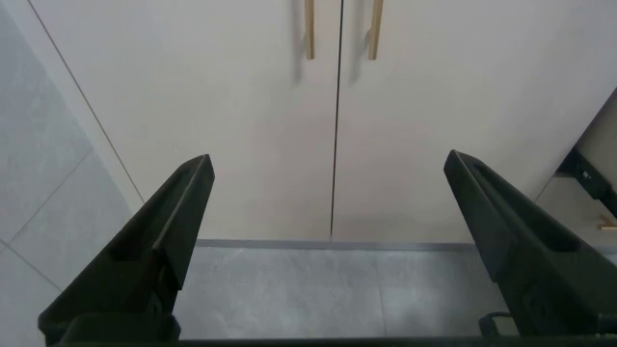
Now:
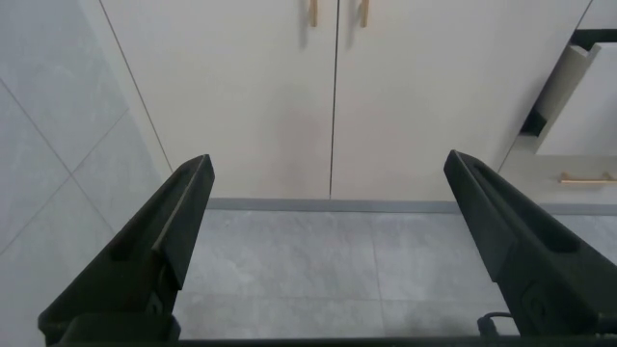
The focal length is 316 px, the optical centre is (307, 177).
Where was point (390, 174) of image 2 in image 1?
[400, 216]
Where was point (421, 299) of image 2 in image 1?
out of view
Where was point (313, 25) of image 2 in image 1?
[310, 57]
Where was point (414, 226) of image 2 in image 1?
[425, 266]
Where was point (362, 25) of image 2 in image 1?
[371, 57]
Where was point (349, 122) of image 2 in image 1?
[353, 163]
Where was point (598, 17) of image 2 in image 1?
out of view
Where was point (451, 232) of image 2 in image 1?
[467, 274]
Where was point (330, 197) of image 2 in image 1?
[331, 239]
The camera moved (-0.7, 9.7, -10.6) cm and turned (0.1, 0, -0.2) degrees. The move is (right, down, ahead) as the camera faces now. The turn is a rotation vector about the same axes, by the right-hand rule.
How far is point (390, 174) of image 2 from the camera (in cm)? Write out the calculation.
Match in image 1: (400, 216)
Lens distortion: small
With the camera's turn undone = (400, 216) rotated by (-0.1, 0, 0.2) degrees = (400, 217)
Shift in y = 217 - 174 = 43 px
Pixels from centre = 217 - 177 = 40 px
Depth = (focal length × move down - pixels from centre × move ahead) / shift = (316 × 9.7 - 40 × (-10.6)) / 43 = (3065.2 - (-424)) / 43 = 3489.2 / 43 = 81.1 cm
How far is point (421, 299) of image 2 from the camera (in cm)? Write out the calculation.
Match in image 1: out of view, so can't triangulate
Estimated depth ≈ 80.1 cm
